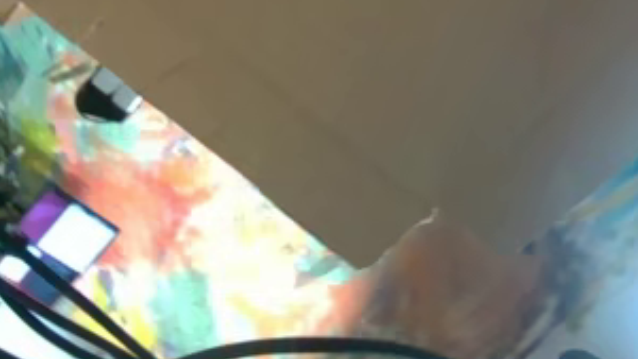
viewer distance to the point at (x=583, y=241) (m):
2.59
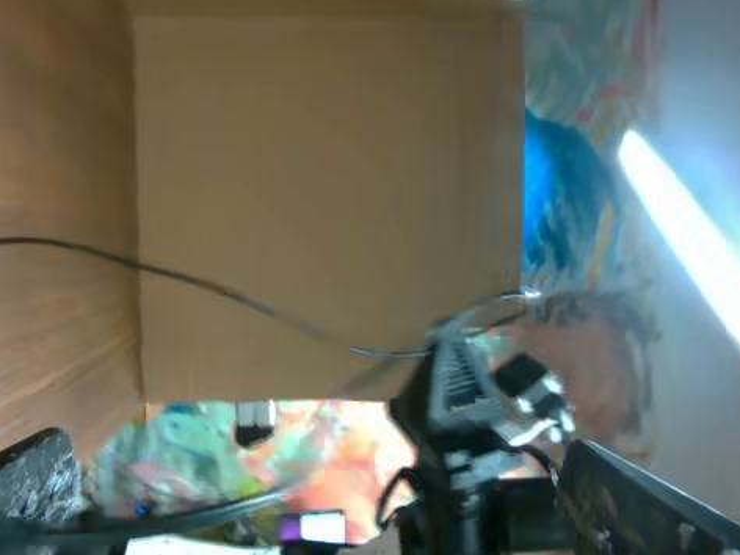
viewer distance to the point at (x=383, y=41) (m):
0.98
